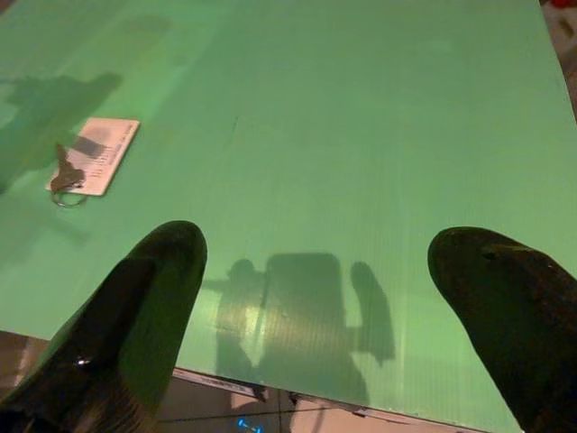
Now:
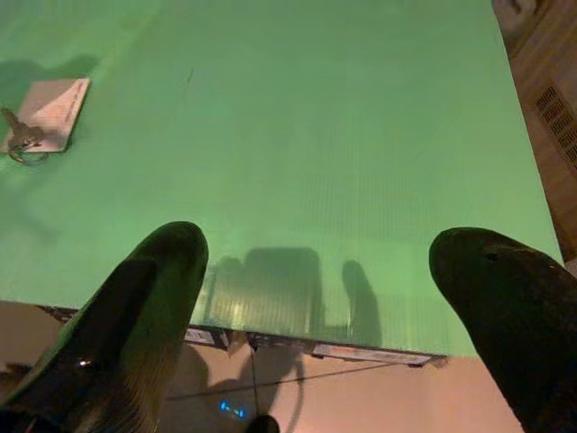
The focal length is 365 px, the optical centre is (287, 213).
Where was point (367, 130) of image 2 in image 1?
[411, 167]
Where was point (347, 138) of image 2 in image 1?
[390, 175]
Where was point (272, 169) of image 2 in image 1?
[311, 203]
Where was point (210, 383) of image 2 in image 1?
[234, 408]
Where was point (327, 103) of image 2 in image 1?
[370, 137]
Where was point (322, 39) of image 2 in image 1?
[367, 70]
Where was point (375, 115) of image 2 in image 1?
[420, 152]
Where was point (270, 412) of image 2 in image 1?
out of view
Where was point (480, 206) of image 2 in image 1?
hidden
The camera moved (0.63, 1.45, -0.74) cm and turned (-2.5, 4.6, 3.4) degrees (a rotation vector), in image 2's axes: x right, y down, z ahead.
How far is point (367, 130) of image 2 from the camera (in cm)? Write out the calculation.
In image 1: (411, 167)
Lens distortion: small
Corrected for the turn = (411, 167) rotated by (2.5, -4.6, -3.4) degrees = (377, 146)
Disparity in y = 146 − 130 = 16 px
Pixels from centre = 146 − 213 = -67 px
Depth = (focal length × move down − pixels from centre × move ahead) / disparity = (365 × 1.45 − (-67) × (-0.74)) / 16 = (529.25 − 49.58) / 16 = 479.67 / 16 = 30.0 cm
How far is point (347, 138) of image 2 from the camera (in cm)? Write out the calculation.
In image 1: (390, 175)
Lens distortion: small
Corrected for the turn = (390, 175) rotated by (2.5, -4.6, -3.4) degrees = (357, 155)
Disparity in y = 155 − 138 = 17 px
Pixels from centre = 155 − 213 = -58 px
Depth = (focal length × move down − pixels from centre × move ahead) / disparity = (365 × 1.45 − (-58) × (-0.74)) / 17 = (529.25 − 42.92) / 17 = 486.33 / 17 = 28.6 cm
